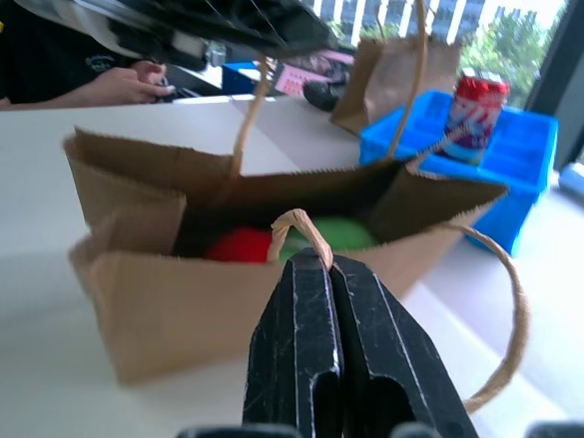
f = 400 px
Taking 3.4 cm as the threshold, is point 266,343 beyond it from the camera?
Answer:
Yes.
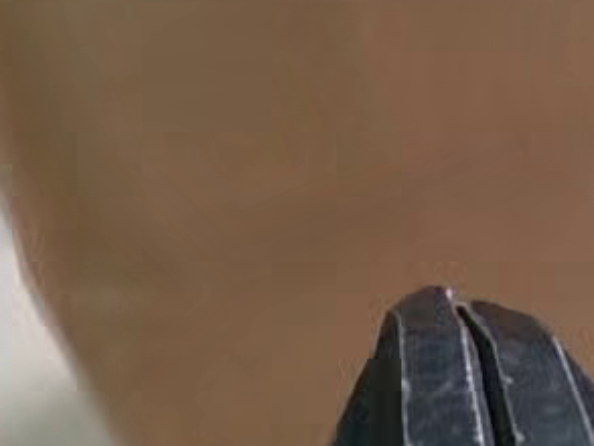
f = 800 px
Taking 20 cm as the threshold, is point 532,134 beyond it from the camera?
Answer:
No.
